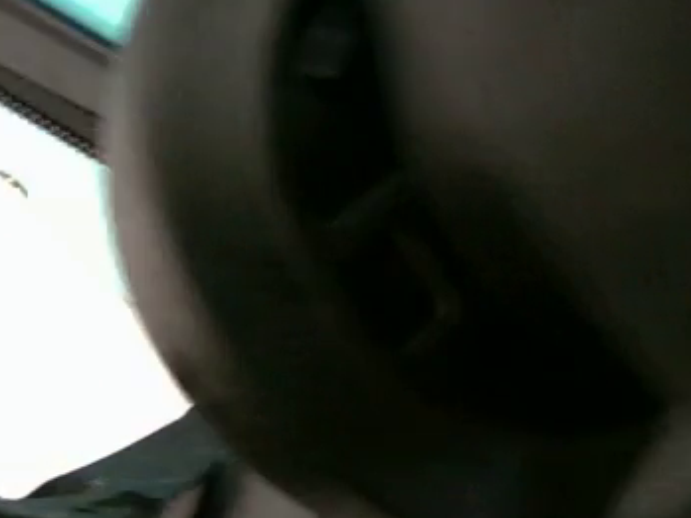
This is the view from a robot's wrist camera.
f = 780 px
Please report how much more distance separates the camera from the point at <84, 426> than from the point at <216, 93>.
16.0cm
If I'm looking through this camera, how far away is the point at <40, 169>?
25.3cm
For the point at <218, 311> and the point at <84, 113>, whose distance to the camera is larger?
the point at <84, 113>
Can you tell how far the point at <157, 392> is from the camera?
23.5cm
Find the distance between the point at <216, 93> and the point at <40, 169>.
20.5cm
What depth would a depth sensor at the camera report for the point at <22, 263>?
23.9cm
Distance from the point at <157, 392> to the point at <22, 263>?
5.4cm
